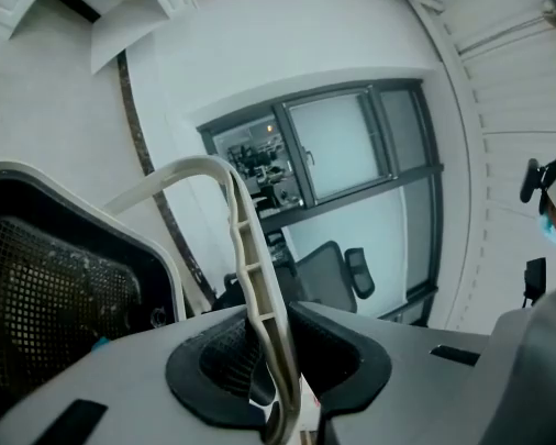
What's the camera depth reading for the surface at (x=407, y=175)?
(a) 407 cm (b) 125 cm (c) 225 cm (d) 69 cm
b
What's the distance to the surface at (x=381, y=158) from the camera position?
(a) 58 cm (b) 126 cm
b
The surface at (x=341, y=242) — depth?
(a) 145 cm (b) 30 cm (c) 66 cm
a
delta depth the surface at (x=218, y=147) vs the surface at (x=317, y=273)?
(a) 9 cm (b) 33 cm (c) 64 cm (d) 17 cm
b
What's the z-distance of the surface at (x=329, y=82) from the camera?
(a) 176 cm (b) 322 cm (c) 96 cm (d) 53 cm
c
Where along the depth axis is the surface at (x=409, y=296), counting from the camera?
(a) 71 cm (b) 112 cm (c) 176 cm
c
